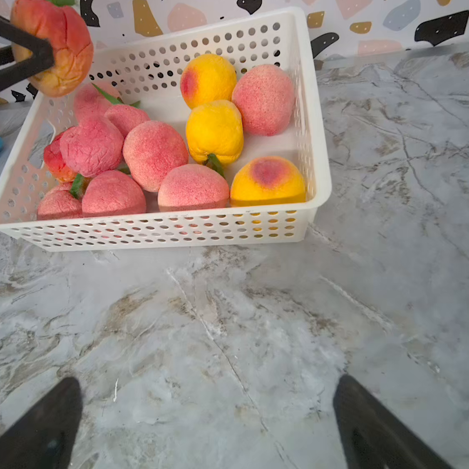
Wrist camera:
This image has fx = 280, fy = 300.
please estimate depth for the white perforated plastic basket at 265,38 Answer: 13.7 inches
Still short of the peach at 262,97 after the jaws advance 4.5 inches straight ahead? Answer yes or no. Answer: yes
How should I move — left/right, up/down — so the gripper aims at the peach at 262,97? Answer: right by 2.2 inches, then up by 2.9 inches
